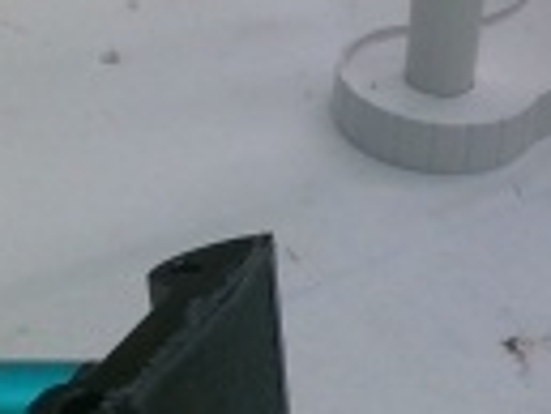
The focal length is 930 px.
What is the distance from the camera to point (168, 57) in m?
0.298

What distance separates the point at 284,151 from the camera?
26.0 centimetres

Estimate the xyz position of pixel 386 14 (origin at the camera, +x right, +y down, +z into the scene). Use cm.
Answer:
(3.9, -6.6, 32.4)

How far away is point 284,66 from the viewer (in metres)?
0.295

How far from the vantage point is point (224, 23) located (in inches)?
12.46

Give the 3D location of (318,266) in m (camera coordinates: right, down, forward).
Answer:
(0.011, 0.014, 0.224)

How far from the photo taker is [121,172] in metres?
0.253

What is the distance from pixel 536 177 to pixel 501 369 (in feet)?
0.244

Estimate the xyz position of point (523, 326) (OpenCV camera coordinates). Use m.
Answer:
(0.056, 0.027, 0.206)

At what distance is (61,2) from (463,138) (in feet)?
0.475

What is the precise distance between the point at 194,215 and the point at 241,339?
0.146 metres

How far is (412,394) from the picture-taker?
191 mm

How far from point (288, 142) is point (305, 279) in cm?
5.5

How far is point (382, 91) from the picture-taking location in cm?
25.9

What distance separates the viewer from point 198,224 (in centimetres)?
23.7

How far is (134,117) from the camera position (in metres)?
0.273

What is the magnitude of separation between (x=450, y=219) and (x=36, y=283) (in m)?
0.097

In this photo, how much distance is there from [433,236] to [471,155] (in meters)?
0.031
